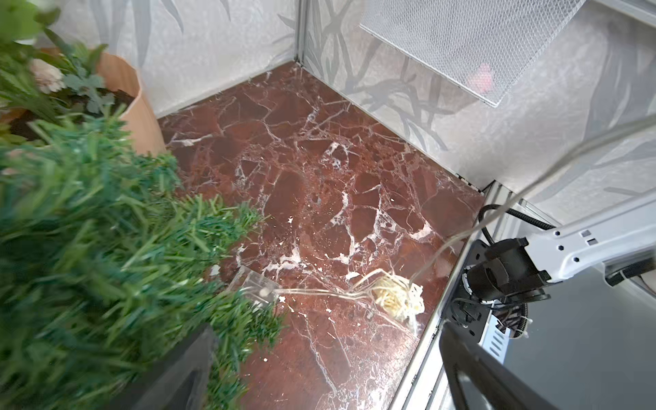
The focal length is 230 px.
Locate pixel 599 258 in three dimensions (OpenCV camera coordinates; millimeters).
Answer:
(338, 63, 284)

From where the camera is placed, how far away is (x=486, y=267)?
1.258 ft

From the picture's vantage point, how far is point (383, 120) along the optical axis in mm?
755

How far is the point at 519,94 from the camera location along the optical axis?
0.50 meters

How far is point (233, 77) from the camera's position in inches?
26.83

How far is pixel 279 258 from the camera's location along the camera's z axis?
42.4 cm

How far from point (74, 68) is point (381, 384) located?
2.041 feet

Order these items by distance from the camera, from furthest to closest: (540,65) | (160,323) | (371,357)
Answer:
(540,65) → (371,357) → (160,323)

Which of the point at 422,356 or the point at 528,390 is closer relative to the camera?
the point at 528,390

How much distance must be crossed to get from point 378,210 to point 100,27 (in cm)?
62.1

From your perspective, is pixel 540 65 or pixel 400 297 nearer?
pixel 400 297

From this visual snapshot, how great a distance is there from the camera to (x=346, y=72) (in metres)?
0.75

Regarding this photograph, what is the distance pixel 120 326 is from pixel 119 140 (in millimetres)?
112

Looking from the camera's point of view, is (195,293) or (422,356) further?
(422,356)

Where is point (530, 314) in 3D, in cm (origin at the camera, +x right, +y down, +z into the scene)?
(40.7, 20.6, 45.7)

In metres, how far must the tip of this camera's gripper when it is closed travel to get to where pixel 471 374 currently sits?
0.05

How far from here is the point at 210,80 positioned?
634mm

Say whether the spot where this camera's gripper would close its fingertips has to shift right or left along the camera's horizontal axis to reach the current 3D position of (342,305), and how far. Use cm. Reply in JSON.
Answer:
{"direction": "right", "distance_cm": 2.9}

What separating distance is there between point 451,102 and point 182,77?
27.02 inches

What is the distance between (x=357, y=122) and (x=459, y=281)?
45.4 centimetres

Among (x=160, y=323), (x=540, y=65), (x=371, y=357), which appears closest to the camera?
(x=160, y=323)

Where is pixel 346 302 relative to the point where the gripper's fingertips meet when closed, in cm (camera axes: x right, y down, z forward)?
(3.5, 11.2, 31.0)

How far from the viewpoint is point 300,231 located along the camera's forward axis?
1.506ft

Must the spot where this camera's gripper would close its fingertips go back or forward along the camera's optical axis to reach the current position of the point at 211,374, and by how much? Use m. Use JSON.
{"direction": "forward", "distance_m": 0.075}

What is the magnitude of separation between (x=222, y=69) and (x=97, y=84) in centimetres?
36.6

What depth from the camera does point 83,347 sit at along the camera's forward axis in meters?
0.10

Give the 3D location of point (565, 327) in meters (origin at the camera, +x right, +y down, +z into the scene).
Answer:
(0.478, 0.229, 0.457)
